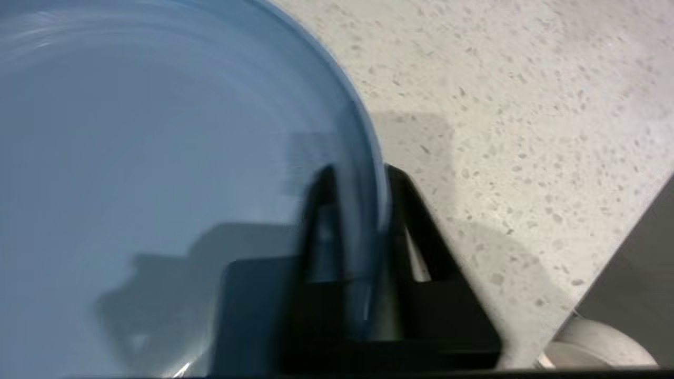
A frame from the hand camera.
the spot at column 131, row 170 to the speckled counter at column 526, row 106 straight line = 17.5 cm
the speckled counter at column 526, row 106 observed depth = 15.7 cm
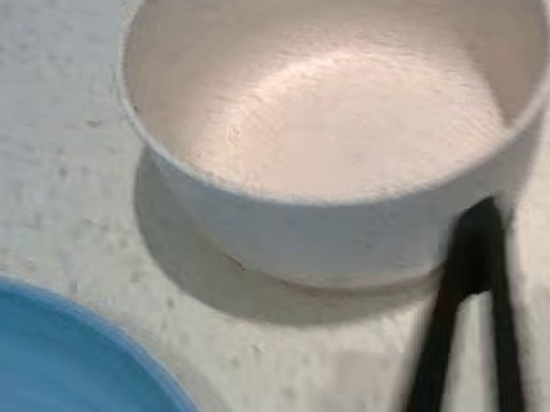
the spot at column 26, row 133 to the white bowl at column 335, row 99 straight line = 10.9 cm
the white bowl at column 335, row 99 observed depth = 30.4 cm
